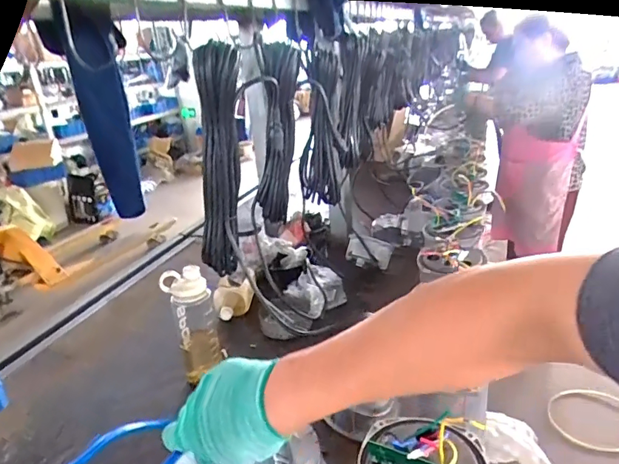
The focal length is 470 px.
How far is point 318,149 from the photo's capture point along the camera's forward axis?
1.175m

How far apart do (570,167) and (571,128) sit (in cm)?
16.3

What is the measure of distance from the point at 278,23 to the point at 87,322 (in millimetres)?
948

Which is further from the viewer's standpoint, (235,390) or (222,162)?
(222,162)

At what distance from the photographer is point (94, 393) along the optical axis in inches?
47.12

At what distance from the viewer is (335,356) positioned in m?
0.428

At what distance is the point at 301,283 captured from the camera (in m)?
1.271

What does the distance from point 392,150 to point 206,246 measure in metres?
2.019

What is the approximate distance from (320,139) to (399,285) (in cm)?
51.6

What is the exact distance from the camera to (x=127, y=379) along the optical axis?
1258 millimetres

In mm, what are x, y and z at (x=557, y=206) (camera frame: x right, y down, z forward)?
(1080, -110, 2035)

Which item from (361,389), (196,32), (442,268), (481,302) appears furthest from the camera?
(196,32)

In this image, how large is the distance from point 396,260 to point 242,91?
2.431 feet

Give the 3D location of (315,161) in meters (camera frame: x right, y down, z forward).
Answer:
(0.016, -0.181, 1.193)

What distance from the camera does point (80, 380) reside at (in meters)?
1.187

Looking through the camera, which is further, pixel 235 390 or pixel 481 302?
pixel 235 390

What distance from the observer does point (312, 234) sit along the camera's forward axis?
1.717m

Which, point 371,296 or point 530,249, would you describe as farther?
point 530,249

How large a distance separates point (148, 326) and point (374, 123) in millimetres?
1151

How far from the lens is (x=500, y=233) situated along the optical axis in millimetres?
2113

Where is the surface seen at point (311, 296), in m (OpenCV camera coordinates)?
(0.005, 0.166, 1.199)

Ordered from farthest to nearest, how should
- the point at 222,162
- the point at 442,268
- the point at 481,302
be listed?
the point at 442,268 → the point at 222,162 → the point at 481,302

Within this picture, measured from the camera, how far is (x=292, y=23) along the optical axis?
1.145 metres
